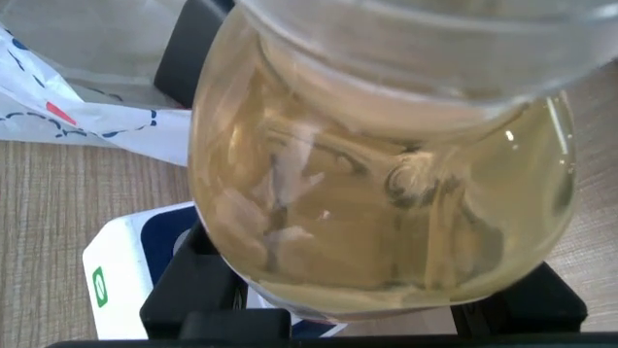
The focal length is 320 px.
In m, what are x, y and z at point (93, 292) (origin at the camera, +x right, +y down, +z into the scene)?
(-0.096, 0.053, 0.141)

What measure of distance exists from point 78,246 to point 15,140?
67 millimetres

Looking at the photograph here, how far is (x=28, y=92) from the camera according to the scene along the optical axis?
13.8cm

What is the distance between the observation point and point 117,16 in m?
0.246

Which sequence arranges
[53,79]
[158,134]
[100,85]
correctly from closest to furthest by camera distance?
[53,79] → [158,134] → [100,85]

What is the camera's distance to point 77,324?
14.9cm

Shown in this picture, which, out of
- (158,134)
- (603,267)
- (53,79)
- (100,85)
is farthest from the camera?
(603,267)

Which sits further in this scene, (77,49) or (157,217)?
(77,49)

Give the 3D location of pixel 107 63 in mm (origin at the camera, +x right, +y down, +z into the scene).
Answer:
(-145, -79, 226)

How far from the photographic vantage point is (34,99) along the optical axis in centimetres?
14.2

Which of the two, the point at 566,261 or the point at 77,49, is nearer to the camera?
the point at 77,49

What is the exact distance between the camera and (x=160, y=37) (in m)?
0.265

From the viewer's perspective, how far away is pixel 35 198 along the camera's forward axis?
0.163 meters

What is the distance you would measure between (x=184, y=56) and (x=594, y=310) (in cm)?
41.2

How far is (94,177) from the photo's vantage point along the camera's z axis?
0.186 meters

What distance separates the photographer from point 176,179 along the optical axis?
0.218 metres

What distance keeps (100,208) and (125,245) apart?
0.066 metres

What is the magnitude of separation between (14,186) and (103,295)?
8.0 centimetres

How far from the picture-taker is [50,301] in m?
0.147

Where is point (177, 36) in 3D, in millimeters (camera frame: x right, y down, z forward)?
(-89, -93, 213)

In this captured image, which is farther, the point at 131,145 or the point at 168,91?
the point at 168,91

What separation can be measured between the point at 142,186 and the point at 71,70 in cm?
9.1
